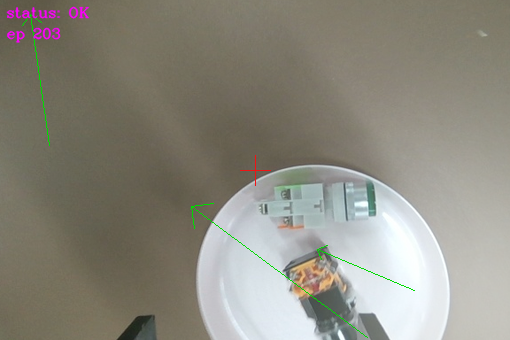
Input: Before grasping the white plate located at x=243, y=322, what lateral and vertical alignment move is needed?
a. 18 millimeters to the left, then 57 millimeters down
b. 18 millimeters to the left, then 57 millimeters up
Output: a
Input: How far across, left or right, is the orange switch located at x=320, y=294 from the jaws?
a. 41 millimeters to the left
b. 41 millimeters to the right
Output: b
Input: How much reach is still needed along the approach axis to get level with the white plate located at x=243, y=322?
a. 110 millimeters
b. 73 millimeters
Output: a
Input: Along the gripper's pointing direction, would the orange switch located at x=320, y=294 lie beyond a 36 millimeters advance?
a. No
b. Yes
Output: b
